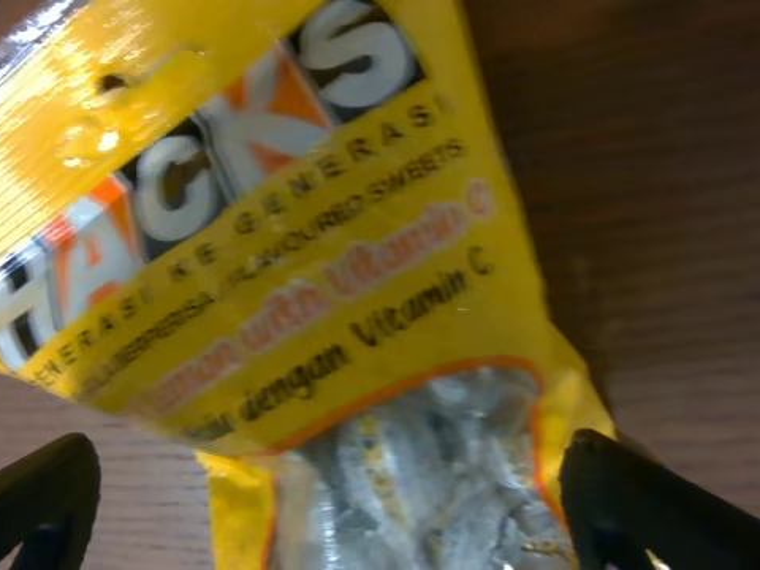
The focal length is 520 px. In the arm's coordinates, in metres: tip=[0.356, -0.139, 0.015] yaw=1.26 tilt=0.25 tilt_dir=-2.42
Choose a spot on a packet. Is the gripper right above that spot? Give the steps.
Packet: at (192, 222)
Where the gripper would land: (325, 471)
Error right in the picture ≈ -0.020 m
Error up in the picture ≈ 0.047 m
Picture right, in the arm's axes = (cos(yaw), sin(yaw)) = (cos(1.26), sin(1.26)) = (0.306, 0.952)
Picture up, in the arm's axes = (-sin(yaw), cos(yaw)) = (-0.952, 0.306)
Move = error right × picture right + error up × picture up = -0.020 × (0.306, 0.952) + 0.047 × (-0.952, 0.306) = (-0.051, -0.005) m
Target = tip + move = (0.356, -0.139) + (-0.051, -0.005) = (0.305, -0.144) m
Length of the move = √((-0.051)² + (-0.005)²) = 0.051 m
Lined up (within 0.02 m)? 0.051 ≥ 0.02, so no
